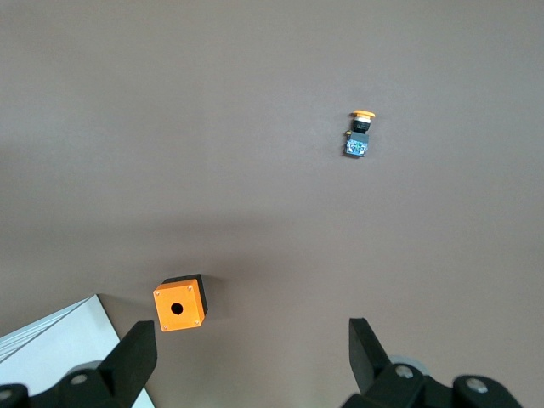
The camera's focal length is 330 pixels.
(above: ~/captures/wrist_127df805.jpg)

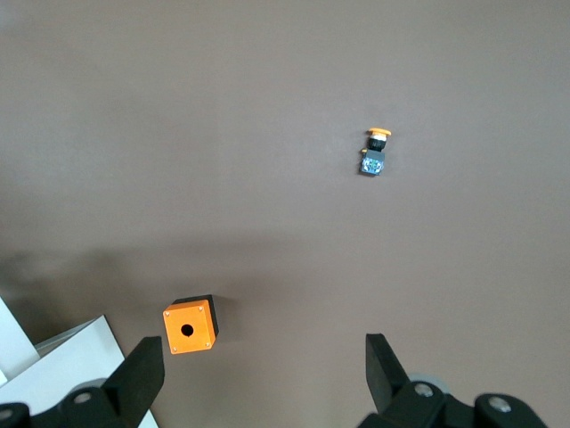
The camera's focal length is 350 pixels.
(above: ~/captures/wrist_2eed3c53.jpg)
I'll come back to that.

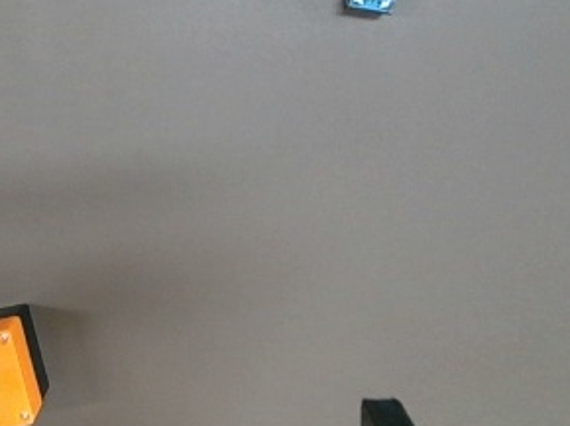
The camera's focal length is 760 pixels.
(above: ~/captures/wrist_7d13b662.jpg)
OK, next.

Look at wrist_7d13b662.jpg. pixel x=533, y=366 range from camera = 67.9 cm
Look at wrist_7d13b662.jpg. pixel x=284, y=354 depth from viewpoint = 65.6 cm
